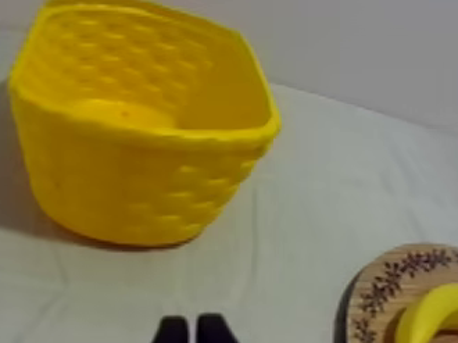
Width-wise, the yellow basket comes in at 17.5 cm.
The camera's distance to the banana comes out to 40.1 cm.
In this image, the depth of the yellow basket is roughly 34.1 cm.
